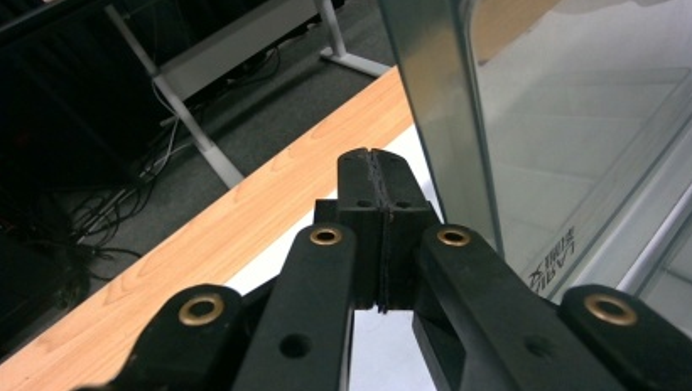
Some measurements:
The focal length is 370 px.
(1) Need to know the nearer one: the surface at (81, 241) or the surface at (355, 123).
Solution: surface at (355, 123)
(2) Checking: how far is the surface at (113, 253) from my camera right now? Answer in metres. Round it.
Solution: 1.3
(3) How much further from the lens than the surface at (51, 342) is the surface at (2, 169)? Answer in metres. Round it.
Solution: 1.1
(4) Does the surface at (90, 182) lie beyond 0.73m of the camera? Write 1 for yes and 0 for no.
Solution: 1
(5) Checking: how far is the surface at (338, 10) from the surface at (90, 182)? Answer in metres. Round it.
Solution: 1.6
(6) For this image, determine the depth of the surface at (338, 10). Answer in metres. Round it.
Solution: 2.1
